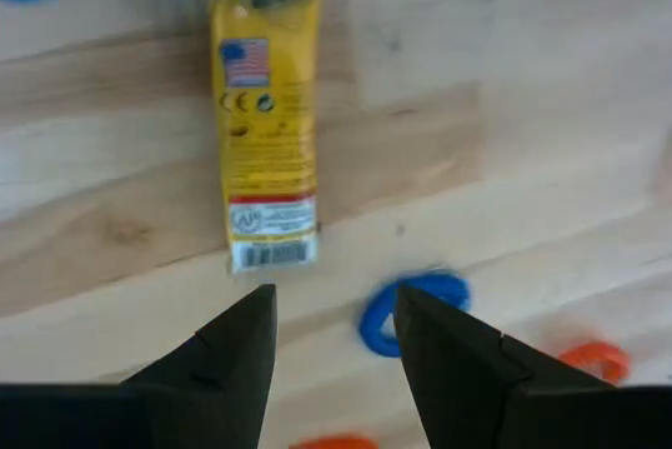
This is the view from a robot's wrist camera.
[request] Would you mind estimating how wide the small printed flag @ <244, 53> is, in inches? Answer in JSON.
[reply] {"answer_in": 0.5}
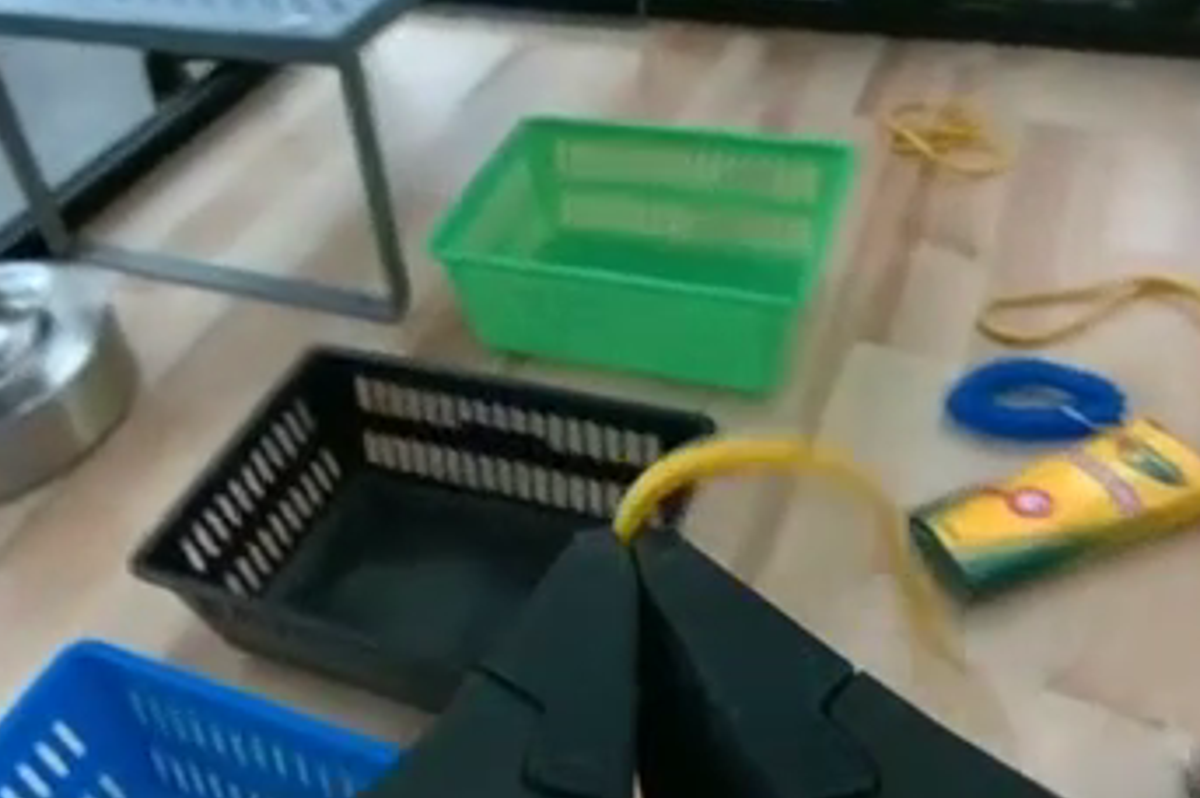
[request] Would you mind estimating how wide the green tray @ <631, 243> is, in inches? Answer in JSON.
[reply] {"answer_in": 6.3}
